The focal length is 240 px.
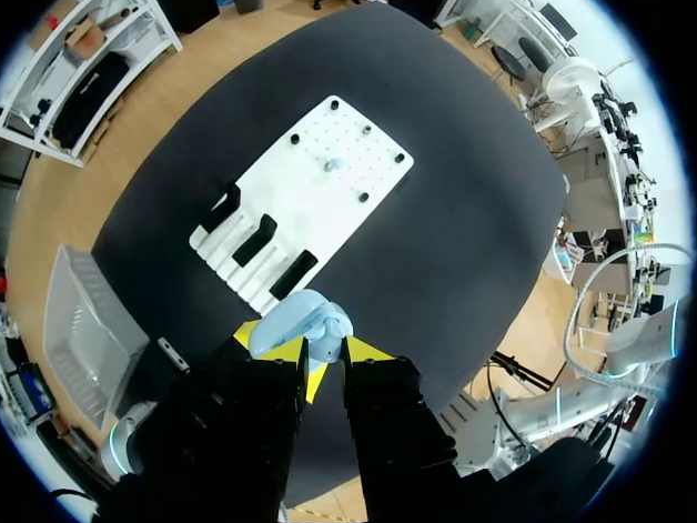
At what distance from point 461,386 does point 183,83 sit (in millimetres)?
1854

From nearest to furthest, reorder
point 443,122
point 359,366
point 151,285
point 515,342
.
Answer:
point 359,366 < point 151,285 < point 443,122 < point 515,342

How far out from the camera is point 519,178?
0.35m

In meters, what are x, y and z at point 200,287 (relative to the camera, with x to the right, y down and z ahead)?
(-0.198, 0.036, 0.271)

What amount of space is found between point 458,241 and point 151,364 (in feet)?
1.75

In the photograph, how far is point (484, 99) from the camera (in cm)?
33.7

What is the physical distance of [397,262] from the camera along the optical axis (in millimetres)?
312

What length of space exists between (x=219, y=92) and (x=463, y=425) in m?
0.85

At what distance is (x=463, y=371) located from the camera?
34.1cm

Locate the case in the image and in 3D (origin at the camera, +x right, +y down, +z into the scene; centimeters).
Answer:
(303, 322), at (-2.2, 3.0, 11.0)

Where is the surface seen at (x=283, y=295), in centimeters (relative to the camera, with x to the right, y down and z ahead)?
(-7.5, 4.0, 26.4)

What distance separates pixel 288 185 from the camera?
28.0cm

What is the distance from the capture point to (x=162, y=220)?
0.26m

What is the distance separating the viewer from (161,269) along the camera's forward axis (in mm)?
259

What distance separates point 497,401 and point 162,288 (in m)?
0.70

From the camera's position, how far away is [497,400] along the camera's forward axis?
0.40m

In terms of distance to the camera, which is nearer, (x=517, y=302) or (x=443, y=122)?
(x=443, y=122)
